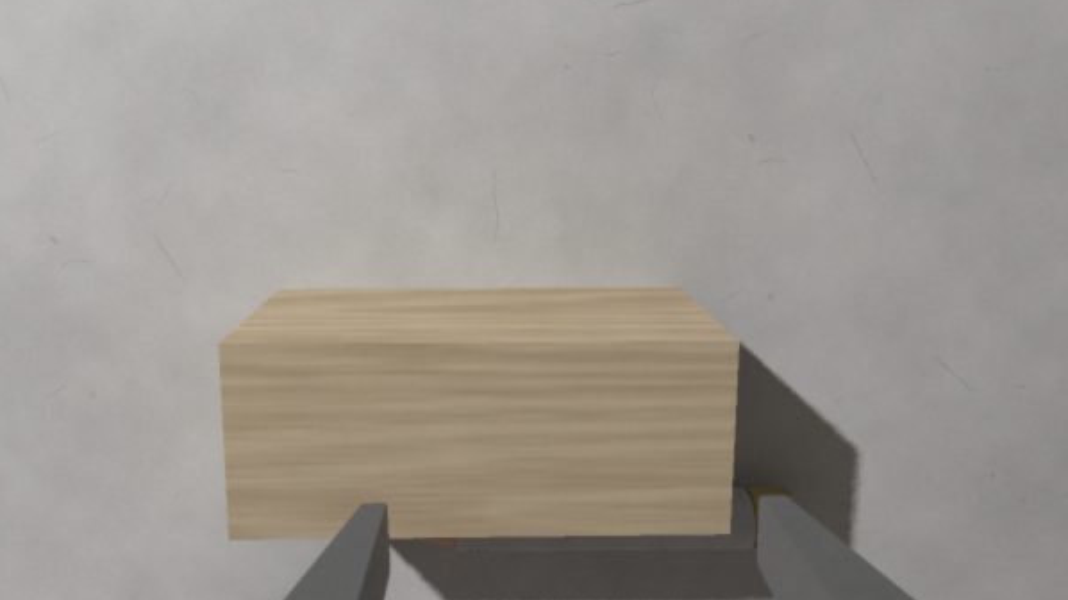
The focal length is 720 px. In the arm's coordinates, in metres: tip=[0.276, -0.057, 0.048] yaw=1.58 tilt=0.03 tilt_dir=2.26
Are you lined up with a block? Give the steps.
Block: pixel (479, 413)
Going straight down, the gripper lands at: (539, 376)
Offset right in the picture ~ -0.016 m
Offset up in the picture ~ -0.009 m
Picture right, in the arm's axes = (cos(yaw), sin(yaw)) = (cos(1.58), sin(1.58)) = (-0.009, 1.000)
Picture up, in the arm's axes = (-sin(yaw), cos(yaw)) = (-1.000, -0.009)
Move = offset right * picture right + offset up * picture up = -0.016 * (-0.009, 1.000) + (-0.009) * (-1.000, -0.009) = (0.009, -0.016) m
New position = tip + move = (0.276, -0.057) + (0.009, -0.016) = (0.285, -0.073) m
Length of the move = sqrt(0.009**2 + (-0.016)**2) = 0.018 m
Lined up (within 0.02 m)? 0.018 < 0.02, so yes
